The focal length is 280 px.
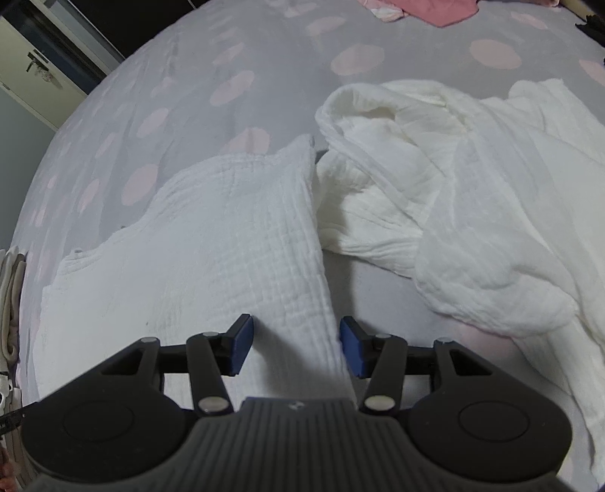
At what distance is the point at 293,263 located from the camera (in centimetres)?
15.4

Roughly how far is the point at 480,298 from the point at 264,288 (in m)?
0.119

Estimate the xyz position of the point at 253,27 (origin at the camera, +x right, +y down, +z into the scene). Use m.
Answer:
(-0.082, -0.436, 0.409)

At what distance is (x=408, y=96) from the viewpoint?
17.0 centimetres

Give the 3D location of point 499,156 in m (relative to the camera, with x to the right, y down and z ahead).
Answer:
(0.125, -0.063, 0.136)

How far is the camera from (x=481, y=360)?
7.3 centimetres

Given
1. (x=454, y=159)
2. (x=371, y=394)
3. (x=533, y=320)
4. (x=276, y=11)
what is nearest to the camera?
(x=371, y=394)

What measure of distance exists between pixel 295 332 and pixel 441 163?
137 mm

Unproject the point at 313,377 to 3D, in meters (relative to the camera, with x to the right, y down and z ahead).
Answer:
(0.008, 0.059, 0.134)

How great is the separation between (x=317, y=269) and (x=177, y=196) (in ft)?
0.565

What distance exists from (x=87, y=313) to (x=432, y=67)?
0.462 metres

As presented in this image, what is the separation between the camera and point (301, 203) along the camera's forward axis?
0.527 ft

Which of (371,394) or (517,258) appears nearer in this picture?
(371,394)

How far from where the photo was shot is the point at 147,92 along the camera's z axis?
18.27 inches

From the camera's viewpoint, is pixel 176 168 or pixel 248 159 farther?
pixel 176 168

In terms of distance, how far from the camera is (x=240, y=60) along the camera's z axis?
1.164ft

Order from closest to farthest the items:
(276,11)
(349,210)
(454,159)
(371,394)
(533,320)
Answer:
(371,394)
(533,320)
(454,159)
(349,210)
(276,11)

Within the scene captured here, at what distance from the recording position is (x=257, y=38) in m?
0.376

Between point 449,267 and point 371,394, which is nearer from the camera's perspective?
point 371,394

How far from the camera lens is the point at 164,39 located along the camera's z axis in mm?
655

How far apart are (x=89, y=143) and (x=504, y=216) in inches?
30.18

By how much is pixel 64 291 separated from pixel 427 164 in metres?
0.453

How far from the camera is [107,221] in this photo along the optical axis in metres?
0.325
